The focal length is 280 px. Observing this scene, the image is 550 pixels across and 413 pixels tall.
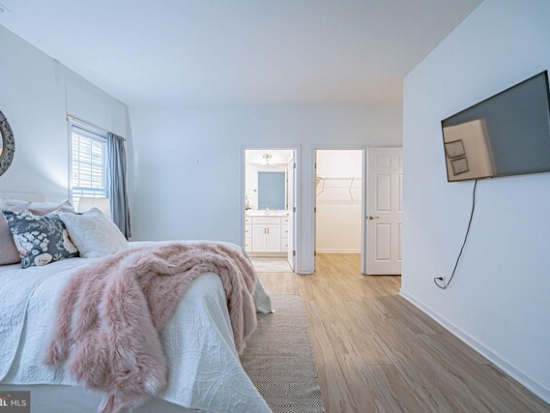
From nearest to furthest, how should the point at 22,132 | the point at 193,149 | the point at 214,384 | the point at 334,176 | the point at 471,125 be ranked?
the point at 214,384
the point at 471,125
the point at 22,132
the point at 193,149
the point at 334,176

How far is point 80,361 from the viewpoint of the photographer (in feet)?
3.93

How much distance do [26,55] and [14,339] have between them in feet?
8.89

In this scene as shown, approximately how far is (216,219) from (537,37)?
3975mm

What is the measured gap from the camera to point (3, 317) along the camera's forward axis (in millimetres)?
1291

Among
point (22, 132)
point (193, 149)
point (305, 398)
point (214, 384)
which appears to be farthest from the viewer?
point (193, 149)

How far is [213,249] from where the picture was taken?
2074mm

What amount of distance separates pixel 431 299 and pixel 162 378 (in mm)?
2588

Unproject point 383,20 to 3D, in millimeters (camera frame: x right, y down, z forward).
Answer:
(904, -1550, 2372)

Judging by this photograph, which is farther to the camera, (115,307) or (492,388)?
(492,388)

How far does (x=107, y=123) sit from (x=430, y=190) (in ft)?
13.8

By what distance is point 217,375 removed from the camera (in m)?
1.22

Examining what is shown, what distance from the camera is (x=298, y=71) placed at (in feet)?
10.7

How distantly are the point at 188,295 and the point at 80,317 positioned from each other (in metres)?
0.46

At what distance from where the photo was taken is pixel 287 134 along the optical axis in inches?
176

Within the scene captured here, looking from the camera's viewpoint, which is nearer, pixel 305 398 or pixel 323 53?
pixel 305 398

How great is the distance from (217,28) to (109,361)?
256 cm

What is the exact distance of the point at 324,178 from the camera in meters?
6.57

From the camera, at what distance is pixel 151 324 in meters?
1.25

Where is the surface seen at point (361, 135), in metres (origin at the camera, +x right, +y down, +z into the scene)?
(1.35, -1.11, 4.46)

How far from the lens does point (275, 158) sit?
6.23m

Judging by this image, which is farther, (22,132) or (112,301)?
(22,132)

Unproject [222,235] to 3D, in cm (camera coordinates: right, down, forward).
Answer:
(-84, 47, 452)
